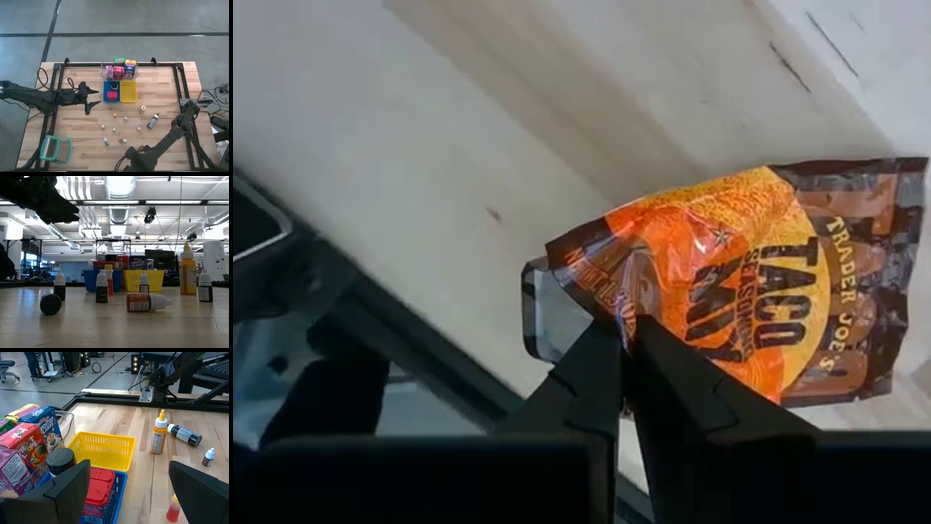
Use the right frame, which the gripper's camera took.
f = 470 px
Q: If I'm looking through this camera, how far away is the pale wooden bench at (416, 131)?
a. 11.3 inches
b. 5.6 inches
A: b. 5.6 inches
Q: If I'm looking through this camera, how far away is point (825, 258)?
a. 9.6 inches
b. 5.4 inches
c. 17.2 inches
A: b. 5.4 inches
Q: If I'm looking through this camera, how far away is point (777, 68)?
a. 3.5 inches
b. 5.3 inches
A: b. 5.3 inches
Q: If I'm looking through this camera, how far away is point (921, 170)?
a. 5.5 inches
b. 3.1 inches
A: a. 5.5 inches
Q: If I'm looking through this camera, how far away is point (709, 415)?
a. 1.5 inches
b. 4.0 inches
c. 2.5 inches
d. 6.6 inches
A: c. 2.5 inches
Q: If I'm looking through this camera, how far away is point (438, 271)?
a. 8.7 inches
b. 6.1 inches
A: b. 6.1 inches
